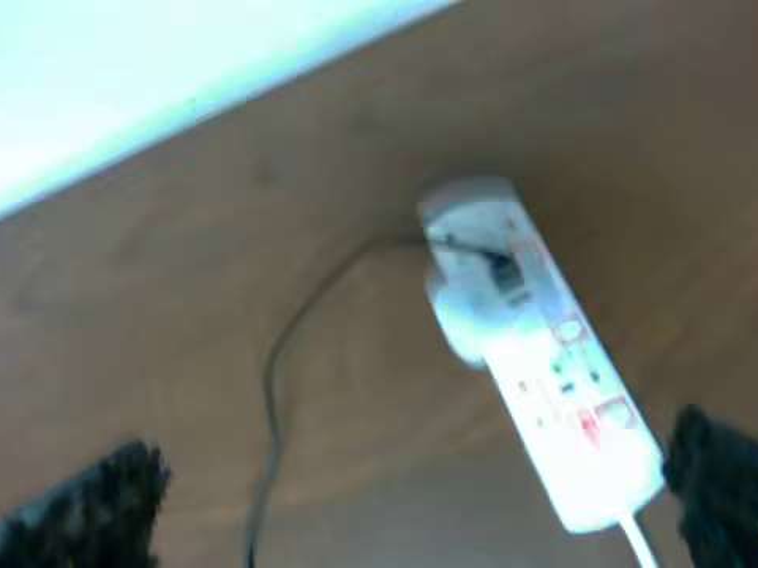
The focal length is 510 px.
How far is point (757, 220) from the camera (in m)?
0.327
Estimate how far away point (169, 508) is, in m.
0.345
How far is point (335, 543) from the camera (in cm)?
31.4
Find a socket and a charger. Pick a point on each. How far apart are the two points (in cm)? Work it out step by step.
Socket: pixel (532, 355), depth ≈ 30.2 cm
Charger: pixel (504, 275), depth ≈ 28.7 cm
Gap in the image plane ≈ 5.1 cm
Depth gap = 30.2 - 28.7 = 1.5 cm
Straight-line distance = √(gap in the image plane² + depth gap²) = √(5.1² + 1.5²) = 5.3 cm
